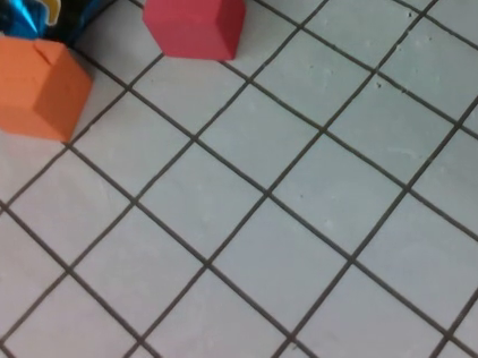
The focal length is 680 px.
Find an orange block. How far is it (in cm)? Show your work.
Pixel: (32, 88)
Edges: (12, 132), (50, 40)
Span in pixels = √((50 − 12)² + (132 − 40)²) = 100 px
Real span ≈ 4.8 cm
Distance from the camera = focal length × real span ÷ span in pixels = 680 × 4.8 ÷ 100 = 32.6 cm
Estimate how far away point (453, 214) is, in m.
0.296
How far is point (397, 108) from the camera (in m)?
0.323
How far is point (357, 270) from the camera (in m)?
0.288
